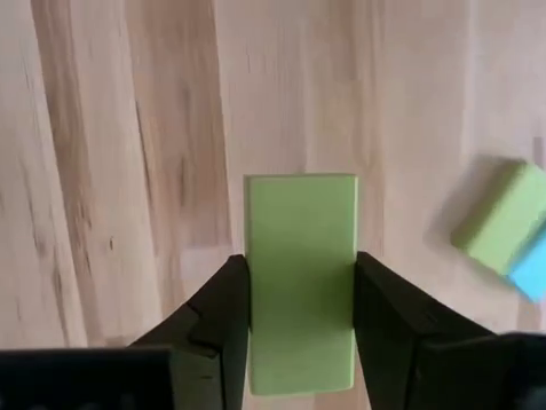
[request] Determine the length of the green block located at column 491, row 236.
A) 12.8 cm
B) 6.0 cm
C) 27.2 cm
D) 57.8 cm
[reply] B)
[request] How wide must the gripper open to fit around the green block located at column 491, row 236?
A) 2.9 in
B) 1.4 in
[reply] B)
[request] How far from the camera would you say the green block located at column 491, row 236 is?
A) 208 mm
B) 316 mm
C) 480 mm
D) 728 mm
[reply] A)
